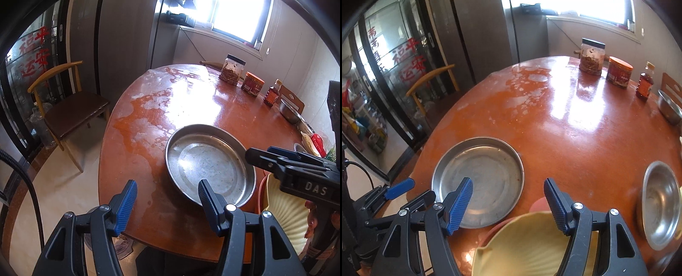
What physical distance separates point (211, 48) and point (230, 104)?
1.134 m

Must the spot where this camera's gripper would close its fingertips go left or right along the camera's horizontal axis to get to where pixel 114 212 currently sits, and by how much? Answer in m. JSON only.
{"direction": "left", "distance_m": 0.035}

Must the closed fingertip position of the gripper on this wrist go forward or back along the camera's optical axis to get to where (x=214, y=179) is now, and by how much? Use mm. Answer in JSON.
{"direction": "forward", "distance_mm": 38}

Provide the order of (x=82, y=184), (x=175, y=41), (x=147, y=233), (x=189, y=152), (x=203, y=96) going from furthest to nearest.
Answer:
(x=175, y=41) → (x=82, y=184) → (x=203, y=96) → (x=189, y=152) → (x=147, y=233)

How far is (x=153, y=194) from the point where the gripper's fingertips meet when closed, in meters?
0.027

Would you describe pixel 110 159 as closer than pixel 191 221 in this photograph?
No

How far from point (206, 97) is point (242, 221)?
333 millimetres

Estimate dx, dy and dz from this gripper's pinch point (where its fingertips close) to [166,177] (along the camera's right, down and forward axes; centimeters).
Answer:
(-0.3, 0.1, 2.9)

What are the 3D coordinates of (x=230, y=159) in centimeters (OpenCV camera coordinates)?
(10.1, 1.8, 19.5)

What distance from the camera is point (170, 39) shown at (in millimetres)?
842

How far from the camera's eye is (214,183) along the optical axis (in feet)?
0.540

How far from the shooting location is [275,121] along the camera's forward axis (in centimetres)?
38.2

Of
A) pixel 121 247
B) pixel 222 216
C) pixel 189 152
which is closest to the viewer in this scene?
pixel 222 216

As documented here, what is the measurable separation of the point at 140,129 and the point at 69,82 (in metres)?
1.520

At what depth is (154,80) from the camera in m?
0.346

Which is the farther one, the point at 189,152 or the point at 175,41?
the point at 175,41

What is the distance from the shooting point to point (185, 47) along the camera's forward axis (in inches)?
41.64

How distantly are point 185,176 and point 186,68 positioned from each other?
0.530 metres

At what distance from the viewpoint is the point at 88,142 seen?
41.46 inches

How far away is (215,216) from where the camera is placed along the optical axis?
0.072 metres

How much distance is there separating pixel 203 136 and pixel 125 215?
6.66 inches

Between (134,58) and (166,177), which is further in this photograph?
(134,58)

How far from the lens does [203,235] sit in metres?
0.119

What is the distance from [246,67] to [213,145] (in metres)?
1.388

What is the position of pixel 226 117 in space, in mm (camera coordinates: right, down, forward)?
(136, -73, 283)

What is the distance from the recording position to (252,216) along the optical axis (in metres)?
0.068

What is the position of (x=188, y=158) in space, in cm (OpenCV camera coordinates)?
(2.8, 1.4, 18.3)
